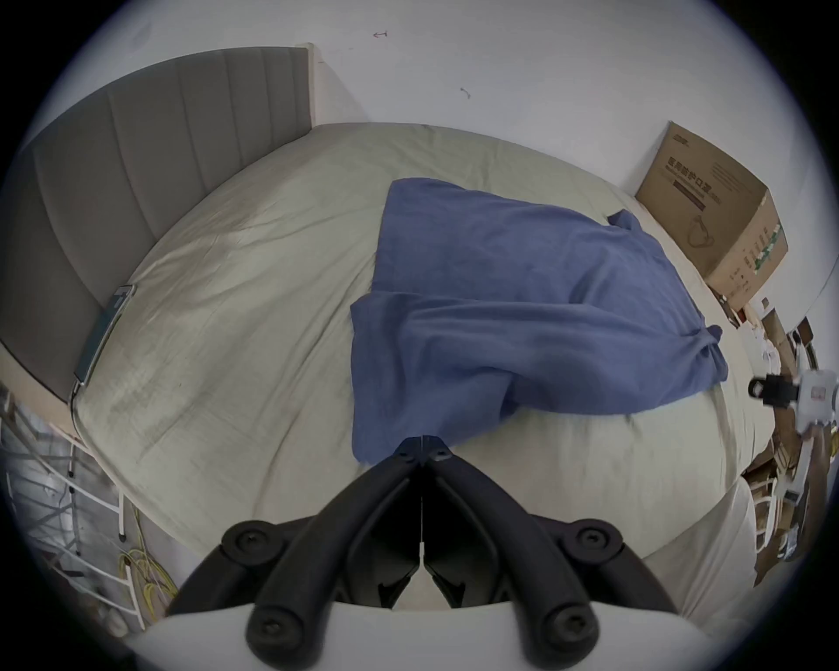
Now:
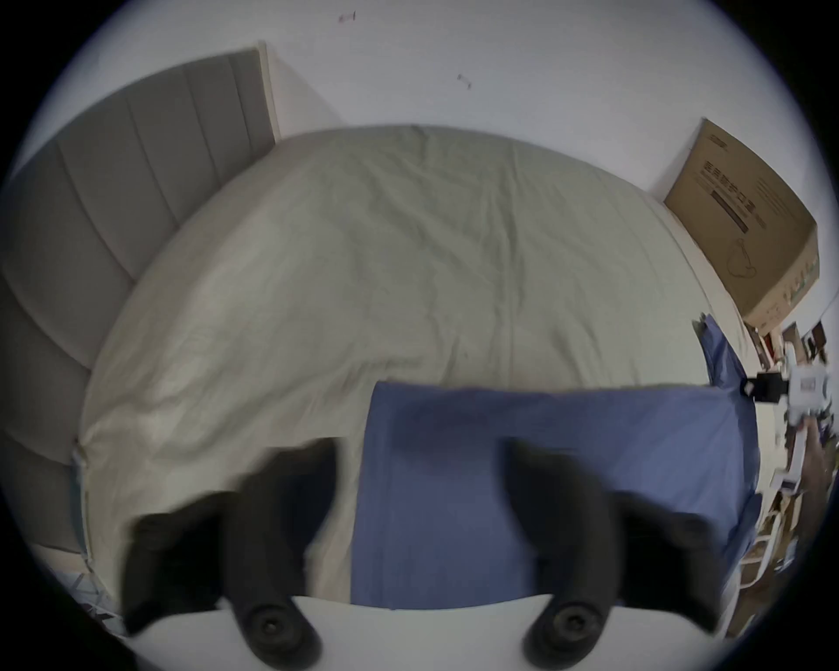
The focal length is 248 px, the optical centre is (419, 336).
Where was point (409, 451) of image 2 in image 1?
[424, 227]
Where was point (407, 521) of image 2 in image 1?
[423, 249]
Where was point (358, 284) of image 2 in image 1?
[395, 182]
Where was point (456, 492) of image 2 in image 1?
[451, 243]
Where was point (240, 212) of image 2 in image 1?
[303, 158]
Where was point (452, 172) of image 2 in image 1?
[451, 150]
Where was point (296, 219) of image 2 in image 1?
[350, 160]
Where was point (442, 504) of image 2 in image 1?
[443, 245]
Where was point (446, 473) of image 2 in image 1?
[445, 236]
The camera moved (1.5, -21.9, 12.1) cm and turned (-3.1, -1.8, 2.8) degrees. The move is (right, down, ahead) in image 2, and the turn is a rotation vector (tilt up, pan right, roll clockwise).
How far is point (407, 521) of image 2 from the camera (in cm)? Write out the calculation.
Same point in image 1: (423, 249)
Lens distortion: too large to triangulate
Estimated depth ~ 12.6 cm
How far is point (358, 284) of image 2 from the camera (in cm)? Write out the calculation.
Same point in image 1: (395, 182)
Lens distortion: too large to triangulate
Estimated depth ~ 22.0 cm
